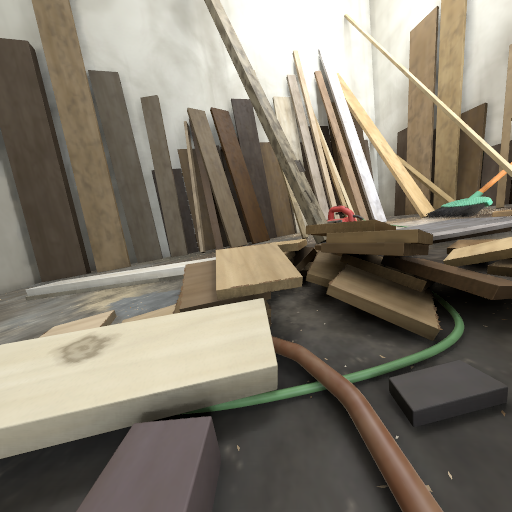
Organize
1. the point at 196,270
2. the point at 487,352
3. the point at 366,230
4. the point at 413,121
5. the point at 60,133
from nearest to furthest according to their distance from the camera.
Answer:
the point at 487,352
the point at 366,230
the point at 196,270
the point at 60,133
the point at 413,121

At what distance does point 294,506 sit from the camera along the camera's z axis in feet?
0.27

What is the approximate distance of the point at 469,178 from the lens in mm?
1313

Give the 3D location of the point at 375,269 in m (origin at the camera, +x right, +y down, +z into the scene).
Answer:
(0.160, 0.018, 0.241)

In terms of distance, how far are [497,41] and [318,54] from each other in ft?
3.91

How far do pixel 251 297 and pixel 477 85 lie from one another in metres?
2.22

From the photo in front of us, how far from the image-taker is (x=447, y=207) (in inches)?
41.15

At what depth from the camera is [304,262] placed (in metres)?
0.35

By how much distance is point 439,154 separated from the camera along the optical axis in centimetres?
142.3

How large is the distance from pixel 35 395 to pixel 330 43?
2727 mm

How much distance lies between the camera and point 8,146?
1.04 metres

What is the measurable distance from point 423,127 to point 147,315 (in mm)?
2289

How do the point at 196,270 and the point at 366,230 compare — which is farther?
the point at 196,270

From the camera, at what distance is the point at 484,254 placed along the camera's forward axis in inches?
11.11

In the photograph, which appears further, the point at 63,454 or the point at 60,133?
the point at 60,133

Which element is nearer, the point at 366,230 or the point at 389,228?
the point at 366,230

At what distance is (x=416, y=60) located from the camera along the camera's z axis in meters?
1.48

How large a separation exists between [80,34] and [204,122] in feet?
2.87

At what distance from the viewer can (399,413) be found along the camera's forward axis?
0.366ft

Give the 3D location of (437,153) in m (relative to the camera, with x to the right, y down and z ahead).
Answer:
(1.442, -0.814, 1.433)

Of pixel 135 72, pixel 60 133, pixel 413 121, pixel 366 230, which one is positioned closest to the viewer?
pixel 366 230

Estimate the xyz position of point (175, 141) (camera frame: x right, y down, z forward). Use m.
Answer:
(-0.621, -0.883, 1.391)

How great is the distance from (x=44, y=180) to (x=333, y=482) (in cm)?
174.5
